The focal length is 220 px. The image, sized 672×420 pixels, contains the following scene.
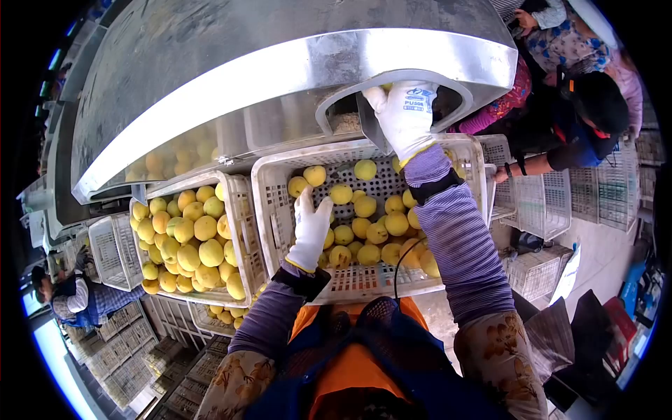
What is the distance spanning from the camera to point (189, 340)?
1.446 meters

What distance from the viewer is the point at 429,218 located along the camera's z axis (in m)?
0.263

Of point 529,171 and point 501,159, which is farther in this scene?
point 501,159

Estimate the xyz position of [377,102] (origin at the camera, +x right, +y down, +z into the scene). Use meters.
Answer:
(0.043, -0.140, 0.235)

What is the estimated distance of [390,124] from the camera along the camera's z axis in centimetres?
24.5

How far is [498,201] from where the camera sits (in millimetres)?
1278

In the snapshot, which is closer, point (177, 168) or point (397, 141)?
point (397, 141)

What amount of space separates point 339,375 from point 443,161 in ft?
0.863

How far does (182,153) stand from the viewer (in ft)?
1.577

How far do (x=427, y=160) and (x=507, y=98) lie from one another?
843mm

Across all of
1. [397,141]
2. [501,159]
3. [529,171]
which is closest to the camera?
[397,141]

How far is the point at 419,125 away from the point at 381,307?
0.314 metres

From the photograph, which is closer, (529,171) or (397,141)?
(397,141)

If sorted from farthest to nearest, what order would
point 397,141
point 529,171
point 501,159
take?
point 501,159 → point 529,171 → point 397,141

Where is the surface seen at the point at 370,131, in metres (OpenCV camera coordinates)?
(0.046, -0.140, 0.332)

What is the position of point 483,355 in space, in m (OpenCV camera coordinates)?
(0.159, 0.156, 0.166)

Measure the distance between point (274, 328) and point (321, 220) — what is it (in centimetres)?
21.0

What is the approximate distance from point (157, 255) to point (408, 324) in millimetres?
770

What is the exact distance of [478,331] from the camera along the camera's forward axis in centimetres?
18.9

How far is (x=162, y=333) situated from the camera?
5.020ft

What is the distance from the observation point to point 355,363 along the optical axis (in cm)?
18.1

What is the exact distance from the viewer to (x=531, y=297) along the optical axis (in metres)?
1.237

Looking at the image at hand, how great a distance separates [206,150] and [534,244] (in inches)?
82.55
